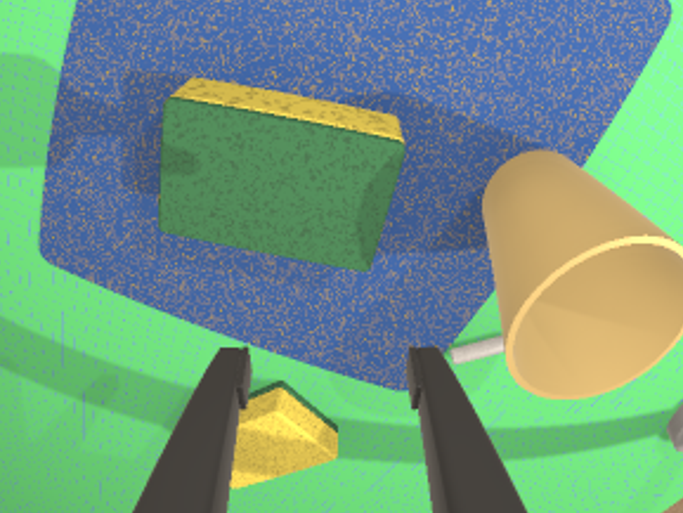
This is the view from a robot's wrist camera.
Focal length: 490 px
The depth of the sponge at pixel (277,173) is 21 cm.
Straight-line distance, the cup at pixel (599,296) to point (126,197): 26 cm.
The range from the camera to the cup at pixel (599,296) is 22 cm.
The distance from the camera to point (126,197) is 26 cm.
